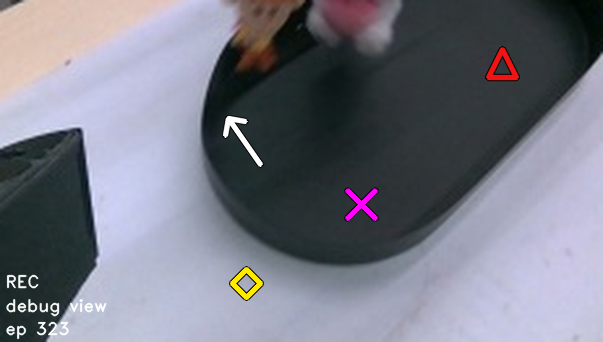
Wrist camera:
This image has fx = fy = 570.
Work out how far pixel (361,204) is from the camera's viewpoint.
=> 30.7 cm.
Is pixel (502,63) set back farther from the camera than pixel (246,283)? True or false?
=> True.
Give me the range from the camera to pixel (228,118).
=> 32.5 cm.
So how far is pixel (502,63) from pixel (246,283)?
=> 21.8 cm.
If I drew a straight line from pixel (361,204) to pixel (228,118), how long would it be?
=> 9.0 cm.
